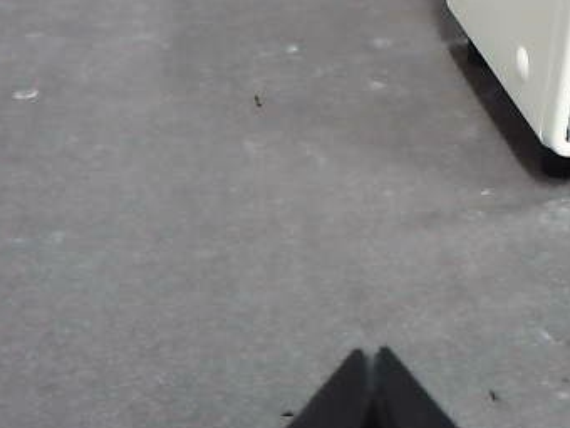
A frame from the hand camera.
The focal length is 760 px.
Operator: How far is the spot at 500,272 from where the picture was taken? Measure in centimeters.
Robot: Approximately 32.6 cm.
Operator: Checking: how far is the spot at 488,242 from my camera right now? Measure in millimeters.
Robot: The depth is 343 mm.
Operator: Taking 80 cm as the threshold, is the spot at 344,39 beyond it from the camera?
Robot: no
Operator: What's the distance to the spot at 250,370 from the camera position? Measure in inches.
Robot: Roughly 11.4 in.
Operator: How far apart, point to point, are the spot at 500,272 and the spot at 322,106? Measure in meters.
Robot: It's about 0.180 m.
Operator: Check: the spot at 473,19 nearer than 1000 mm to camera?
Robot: yes
